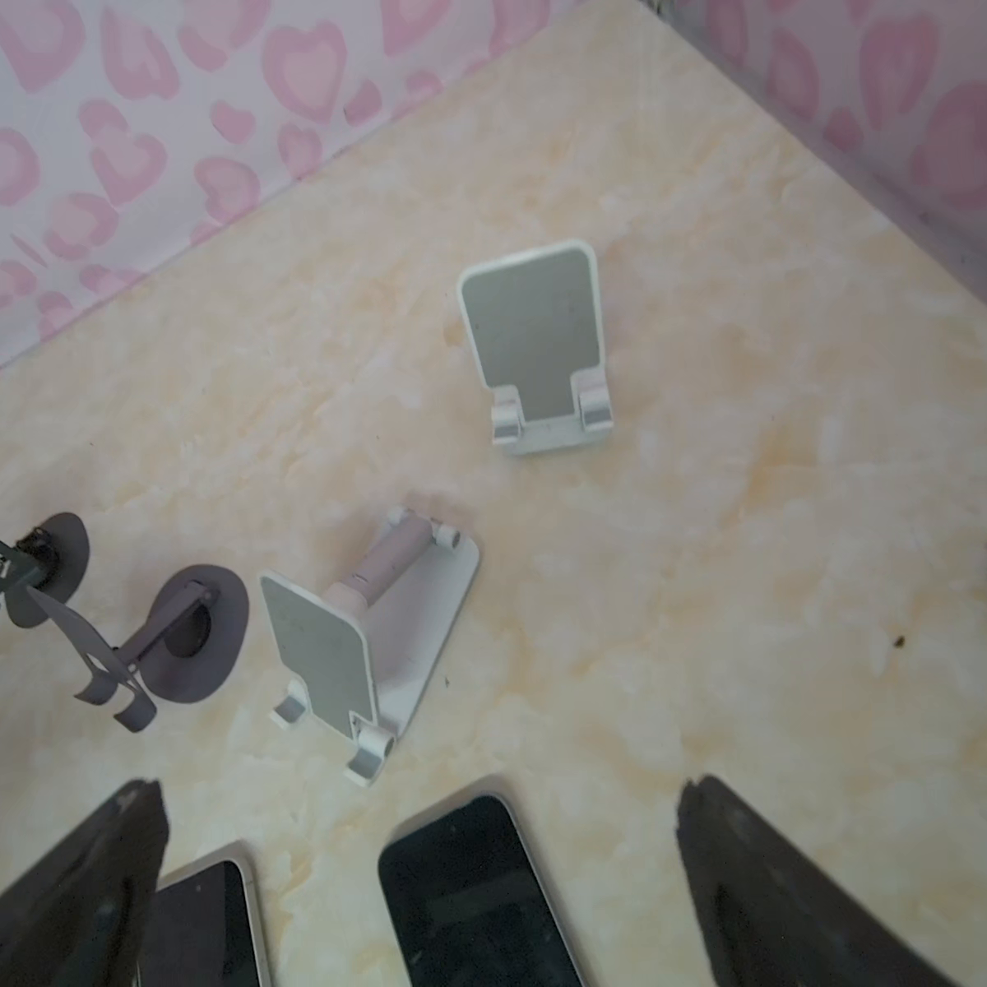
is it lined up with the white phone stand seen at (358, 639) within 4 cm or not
Nope

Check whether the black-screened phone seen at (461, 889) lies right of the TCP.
Yep

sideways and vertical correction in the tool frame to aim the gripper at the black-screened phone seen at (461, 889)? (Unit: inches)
Right: 1 in / down: 7 in

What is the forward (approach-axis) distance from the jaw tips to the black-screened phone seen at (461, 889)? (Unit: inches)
3 in

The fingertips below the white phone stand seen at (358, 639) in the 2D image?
Yep

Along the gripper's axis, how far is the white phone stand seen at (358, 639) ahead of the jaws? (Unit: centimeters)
12 cm

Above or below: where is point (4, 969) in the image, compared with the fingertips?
Below

